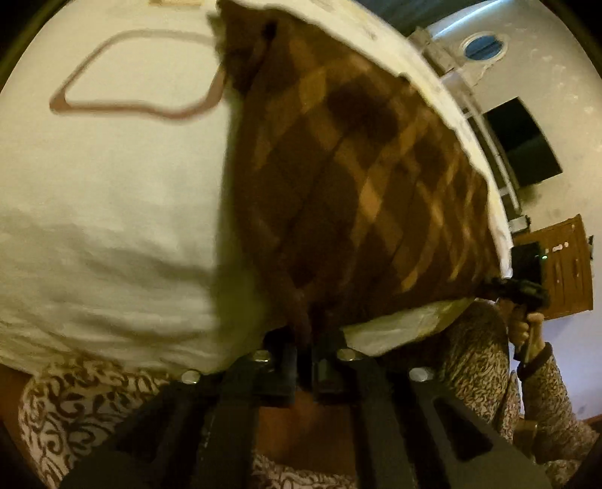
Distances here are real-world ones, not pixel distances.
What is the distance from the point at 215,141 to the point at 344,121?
86mm

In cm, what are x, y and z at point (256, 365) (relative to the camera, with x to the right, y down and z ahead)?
(-1.7, 4.2, 7.4)

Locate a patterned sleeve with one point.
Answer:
[546,399]

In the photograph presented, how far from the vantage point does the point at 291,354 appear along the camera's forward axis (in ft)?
0.28

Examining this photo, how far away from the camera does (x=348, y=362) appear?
7.6 cm

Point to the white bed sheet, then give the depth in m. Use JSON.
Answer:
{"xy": [113, 211], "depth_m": 0.065}

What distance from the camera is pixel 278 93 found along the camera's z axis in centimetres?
10.8

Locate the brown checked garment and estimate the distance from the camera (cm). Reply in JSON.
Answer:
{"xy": [350, 181], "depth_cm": 12.1}

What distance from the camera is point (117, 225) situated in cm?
6.6

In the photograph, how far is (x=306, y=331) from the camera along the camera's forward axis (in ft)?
0.31

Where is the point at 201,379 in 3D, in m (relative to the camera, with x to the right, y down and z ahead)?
(-0.036, 0.046, 0.066)

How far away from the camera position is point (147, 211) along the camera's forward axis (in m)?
0.07

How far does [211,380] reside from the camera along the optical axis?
0.07 metres

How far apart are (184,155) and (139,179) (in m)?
0.02

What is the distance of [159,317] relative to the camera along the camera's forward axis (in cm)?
8.0

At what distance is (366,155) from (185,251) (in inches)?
4.81

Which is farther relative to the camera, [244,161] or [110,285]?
[244,161]

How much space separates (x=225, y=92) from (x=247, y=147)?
4.2 centimetres

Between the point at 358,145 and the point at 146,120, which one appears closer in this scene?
the point at 146,120

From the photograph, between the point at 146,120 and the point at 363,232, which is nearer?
the point at 146,120
